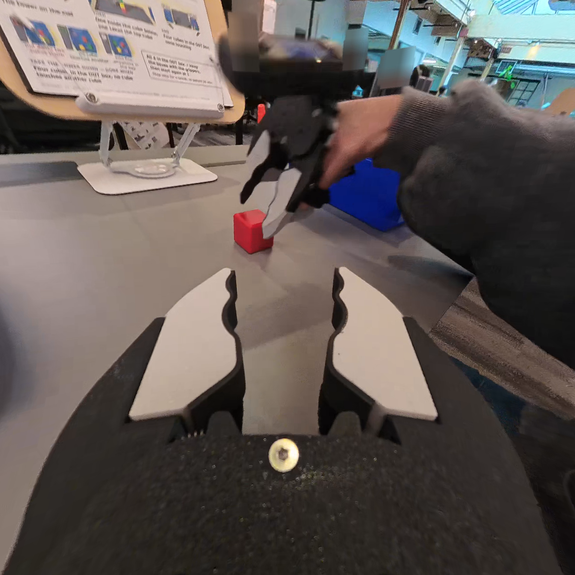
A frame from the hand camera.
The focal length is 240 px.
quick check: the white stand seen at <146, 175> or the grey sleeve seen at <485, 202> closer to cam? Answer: the grey sleeve
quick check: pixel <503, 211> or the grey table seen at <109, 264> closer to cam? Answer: pixel <503, 211>
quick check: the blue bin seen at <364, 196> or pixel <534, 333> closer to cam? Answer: pixel <534, 333>
